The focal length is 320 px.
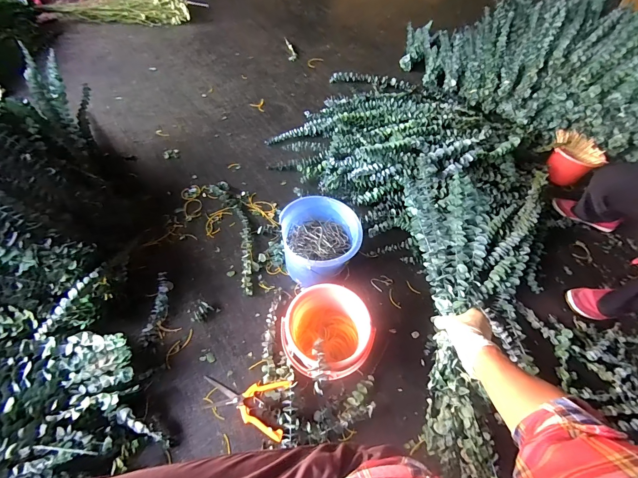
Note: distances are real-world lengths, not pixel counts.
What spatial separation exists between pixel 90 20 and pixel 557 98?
2307mm

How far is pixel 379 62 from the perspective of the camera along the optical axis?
5.594 ft

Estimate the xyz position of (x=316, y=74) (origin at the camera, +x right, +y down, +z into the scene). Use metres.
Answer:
(-0.016, -0.820, 1.588)

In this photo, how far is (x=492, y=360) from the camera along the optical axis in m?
0.453

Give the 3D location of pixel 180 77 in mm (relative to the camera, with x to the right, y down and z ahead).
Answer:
(-660, -768, 1505)

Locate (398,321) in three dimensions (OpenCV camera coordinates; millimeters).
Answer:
(226, 235, 904)

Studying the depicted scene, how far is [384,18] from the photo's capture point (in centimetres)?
211.9

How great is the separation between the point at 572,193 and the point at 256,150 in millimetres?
1259

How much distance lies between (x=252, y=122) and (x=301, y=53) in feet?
2.155

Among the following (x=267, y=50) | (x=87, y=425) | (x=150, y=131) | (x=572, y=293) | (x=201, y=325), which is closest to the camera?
(x=87, y=425)

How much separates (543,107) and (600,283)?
835mm

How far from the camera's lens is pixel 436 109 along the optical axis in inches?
49.35

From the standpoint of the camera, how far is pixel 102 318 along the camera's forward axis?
77.9 centimetres

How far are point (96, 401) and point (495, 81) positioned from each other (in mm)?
1822

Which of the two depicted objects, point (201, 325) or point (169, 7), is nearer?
point (201, 325)

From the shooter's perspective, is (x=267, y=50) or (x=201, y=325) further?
(x=267, y=50)

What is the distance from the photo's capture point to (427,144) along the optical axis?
1070 millimetres

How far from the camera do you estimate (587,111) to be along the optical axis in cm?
131.5

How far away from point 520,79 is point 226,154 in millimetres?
1348

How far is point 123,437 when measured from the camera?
0.661 metres

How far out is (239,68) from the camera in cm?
156.1

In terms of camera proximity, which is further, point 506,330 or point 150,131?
point 150,131

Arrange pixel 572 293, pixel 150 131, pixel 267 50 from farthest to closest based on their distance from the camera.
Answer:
1. pixel 267 50
2. pixel 150 131
3. pixel 572 293
